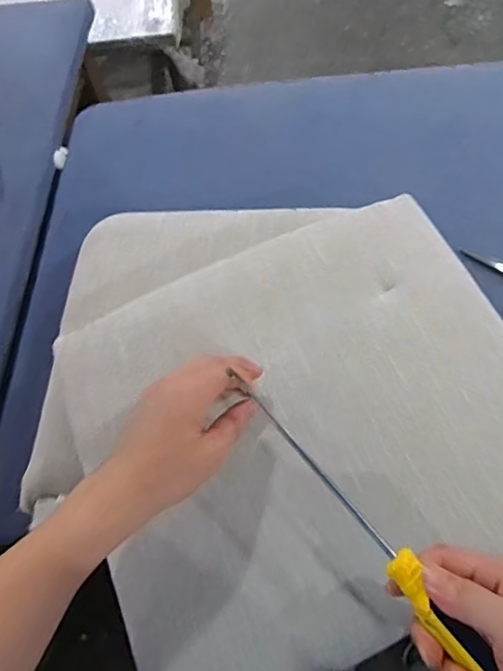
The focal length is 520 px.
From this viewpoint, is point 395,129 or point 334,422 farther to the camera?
point 395,129

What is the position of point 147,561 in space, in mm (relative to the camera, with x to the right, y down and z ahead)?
(-86, 189, 480)

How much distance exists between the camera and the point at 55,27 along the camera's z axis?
95.6cm

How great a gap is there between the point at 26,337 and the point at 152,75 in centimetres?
187.8

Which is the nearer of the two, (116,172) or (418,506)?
(418,506)

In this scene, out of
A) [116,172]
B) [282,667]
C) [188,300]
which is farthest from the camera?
[116,172]

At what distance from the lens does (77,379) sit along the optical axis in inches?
21.71

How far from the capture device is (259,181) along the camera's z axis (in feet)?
3.03

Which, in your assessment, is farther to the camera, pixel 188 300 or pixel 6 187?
pixel 6 187

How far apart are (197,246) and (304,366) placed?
9.27 inches

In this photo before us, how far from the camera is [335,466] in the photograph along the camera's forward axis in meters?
0.48

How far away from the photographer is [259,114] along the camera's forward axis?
94.3 centimetres

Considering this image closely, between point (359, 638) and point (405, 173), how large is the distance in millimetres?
705

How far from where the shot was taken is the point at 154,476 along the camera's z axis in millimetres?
402

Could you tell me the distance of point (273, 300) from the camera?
0.54 m

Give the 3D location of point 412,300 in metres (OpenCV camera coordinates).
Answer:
(0.171, -0.038, 0.542)

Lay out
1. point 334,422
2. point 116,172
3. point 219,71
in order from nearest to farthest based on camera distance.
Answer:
1. point 334,422
2. point 116,172
3. point 219,71

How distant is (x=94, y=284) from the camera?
0.66 metres

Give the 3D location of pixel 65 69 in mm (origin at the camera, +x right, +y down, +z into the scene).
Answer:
(-334, -481, 925)

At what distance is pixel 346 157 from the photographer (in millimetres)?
910

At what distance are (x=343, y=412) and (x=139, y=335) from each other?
0.22 m

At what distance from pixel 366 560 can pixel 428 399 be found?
153 mm

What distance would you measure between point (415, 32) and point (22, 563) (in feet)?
7.53
